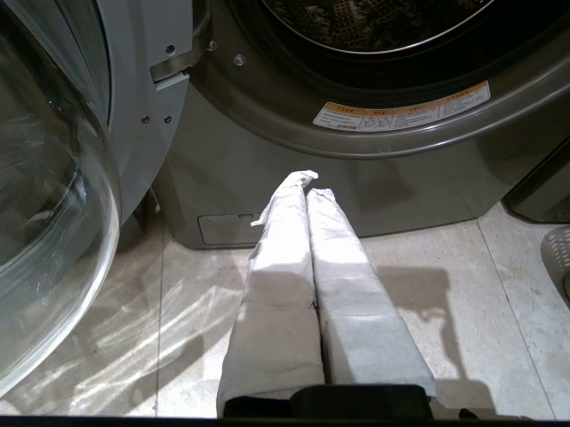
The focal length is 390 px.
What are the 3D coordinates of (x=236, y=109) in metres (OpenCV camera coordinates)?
(-0.057, -0.121, 0.450)

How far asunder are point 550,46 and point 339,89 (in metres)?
0.259

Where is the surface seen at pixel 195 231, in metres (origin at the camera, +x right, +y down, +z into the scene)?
(-0.158, 0.031, 0.673)

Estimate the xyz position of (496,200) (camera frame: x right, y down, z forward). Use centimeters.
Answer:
(40.6, -2.6, 75.9)

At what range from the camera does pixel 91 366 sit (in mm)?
634

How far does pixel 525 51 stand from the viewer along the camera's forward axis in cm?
48.0

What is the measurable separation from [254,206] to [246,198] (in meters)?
0.028

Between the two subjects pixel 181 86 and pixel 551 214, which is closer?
pixel 181 86

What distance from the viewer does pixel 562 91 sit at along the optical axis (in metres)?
0.506

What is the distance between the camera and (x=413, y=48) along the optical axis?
1.774 feet

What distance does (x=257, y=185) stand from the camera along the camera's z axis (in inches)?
22.36

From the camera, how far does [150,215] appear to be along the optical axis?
0.771 m

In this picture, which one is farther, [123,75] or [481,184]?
[481,184]

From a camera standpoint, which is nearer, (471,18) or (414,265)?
(471,18)

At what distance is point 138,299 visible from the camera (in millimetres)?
696

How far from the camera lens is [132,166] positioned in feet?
1.144

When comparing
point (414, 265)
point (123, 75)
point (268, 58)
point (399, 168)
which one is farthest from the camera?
point (414, 265)

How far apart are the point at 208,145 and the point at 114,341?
408mm

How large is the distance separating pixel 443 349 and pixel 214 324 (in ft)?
1.349

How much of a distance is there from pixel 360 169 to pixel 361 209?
0.127 meters

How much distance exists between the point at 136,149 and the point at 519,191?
0.765m

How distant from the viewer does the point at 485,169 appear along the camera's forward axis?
642mm

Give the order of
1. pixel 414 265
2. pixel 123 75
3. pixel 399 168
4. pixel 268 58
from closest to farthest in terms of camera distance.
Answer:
pixel 123 75 < pixel 268 58 < pixel 399 168 < pixel 414 265
